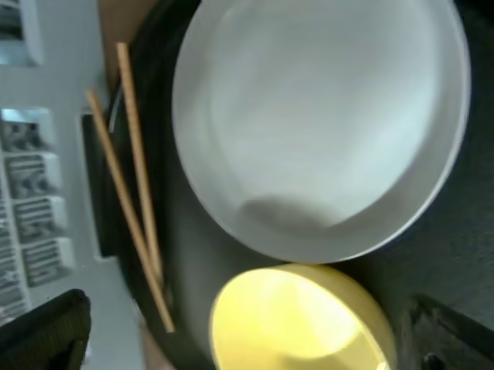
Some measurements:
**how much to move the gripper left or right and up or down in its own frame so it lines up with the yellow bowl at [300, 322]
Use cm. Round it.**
Shift 4cm right and 12cm down.

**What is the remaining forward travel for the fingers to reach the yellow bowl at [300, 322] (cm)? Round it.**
10cm or so.

